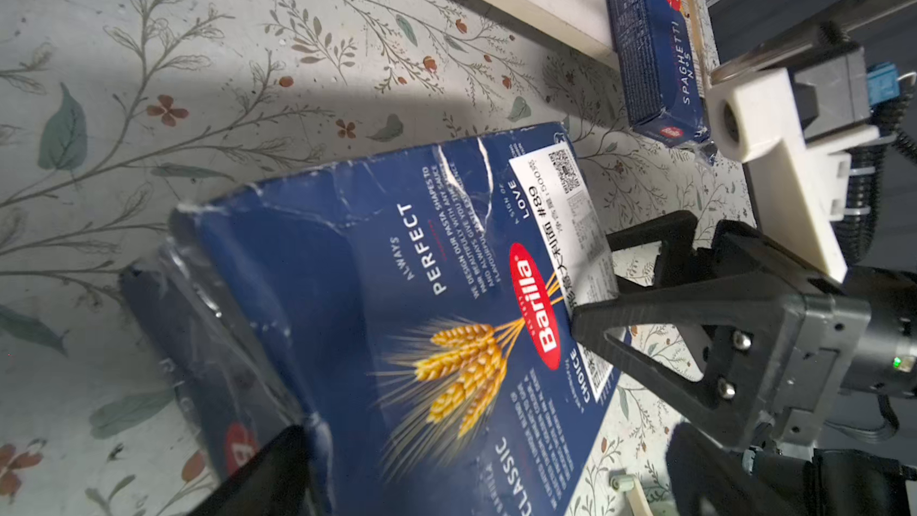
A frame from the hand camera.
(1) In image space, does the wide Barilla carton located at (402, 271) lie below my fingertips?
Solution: No
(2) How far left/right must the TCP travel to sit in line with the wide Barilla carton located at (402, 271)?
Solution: Left 2.3 cm
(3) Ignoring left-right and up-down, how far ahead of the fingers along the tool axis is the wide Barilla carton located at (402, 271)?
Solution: Approx. 2.9 cm
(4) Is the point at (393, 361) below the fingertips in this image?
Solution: No
